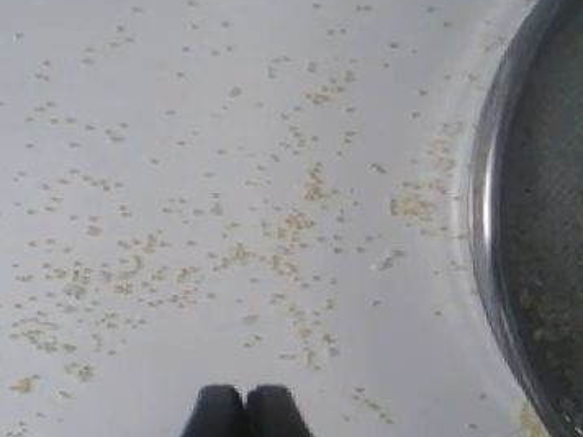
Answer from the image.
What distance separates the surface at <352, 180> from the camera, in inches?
10.2in from the camera.
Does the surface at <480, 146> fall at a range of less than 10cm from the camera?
No
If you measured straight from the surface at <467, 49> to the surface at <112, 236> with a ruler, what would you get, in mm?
That's roughly 127mm.
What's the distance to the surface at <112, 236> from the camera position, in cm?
I'd say 25.9cm.
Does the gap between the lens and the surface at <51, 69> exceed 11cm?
Yes
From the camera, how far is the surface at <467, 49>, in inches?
The depth is 10.1in.
